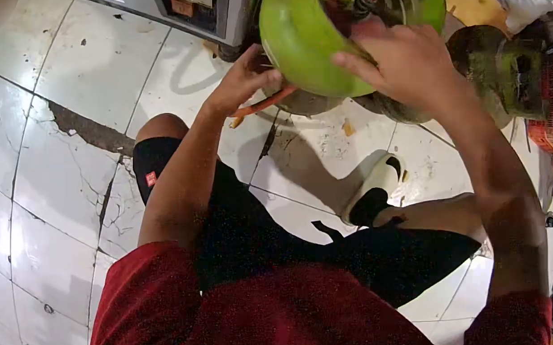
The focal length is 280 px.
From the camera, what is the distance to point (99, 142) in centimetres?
71.3

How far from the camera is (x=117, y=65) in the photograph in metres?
0.683

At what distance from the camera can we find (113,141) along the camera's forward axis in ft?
2.361

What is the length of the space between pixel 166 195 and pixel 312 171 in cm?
56.4

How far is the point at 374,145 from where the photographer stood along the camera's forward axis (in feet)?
2.910

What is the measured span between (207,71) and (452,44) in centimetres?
66.5

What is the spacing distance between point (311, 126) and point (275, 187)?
8.57 inches

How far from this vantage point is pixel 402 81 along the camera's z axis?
247 millimetres

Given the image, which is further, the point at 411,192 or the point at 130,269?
the point at 411,192

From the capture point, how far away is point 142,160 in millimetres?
491

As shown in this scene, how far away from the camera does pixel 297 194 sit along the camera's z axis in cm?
86.8

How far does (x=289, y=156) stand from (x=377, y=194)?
302mm

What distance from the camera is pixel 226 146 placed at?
0.788 metres

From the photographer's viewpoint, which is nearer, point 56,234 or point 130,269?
point 130,269

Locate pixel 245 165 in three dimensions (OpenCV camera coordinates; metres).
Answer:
(-0.092, -0.020, 0.813)

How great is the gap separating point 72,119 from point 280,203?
70.6 centimetres

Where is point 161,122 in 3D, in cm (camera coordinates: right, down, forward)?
(-22.6, -9.5, 50.6)

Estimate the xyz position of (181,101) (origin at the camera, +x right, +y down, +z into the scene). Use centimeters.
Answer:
(-27.3, -19.9, 74.2)

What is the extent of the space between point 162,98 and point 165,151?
0.293 m

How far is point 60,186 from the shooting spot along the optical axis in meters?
0.703
